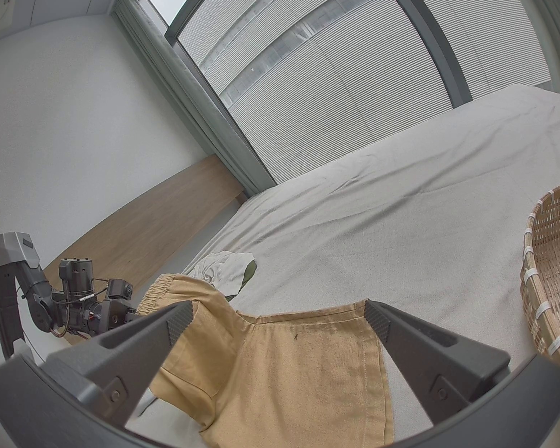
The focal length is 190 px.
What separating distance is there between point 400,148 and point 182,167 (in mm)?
1365

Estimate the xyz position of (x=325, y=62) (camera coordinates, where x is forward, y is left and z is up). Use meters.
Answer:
(0.838, -0.272, 0.931)

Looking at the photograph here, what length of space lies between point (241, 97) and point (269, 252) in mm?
1187

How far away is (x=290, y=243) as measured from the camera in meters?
0.56

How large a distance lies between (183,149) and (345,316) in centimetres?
150.5

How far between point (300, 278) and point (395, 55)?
120.6 cm

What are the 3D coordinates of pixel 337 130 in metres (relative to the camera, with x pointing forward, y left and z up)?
(1.057, -0.363, 0.579)

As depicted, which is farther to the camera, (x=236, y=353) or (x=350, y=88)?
(x=350, y=88)

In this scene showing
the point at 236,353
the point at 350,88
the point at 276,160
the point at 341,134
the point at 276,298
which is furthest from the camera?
the point at 276,160

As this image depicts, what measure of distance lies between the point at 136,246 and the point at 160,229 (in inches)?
6.61

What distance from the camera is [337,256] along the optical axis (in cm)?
39.3

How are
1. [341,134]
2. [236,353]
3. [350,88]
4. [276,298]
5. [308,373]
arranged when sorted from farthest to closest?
[341,134], [350,88], [276,298], [236,353], [308,373]

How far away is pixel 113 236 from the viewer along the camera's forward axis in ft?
2.48

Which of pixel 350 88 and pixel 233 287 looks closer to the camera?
pixel 233 287

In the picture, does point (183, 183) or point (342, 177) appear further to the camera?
point (183, 183)

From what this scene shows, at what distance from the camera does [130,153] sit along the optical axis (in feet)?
3.14

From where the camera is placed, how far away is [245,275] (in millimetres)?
547

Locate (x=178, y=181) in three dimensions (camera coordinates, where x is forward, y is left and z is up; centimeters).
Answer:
(110.9, 66.9, 27.1)

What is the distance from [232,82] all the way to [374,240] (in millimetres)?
1417

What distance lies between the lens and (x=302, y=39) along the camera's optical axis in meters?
0.79

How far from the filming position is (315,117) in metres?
1.06

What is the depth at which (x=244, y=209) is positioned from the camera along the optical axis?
1253 mm

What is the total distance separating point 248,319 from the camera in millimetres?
371
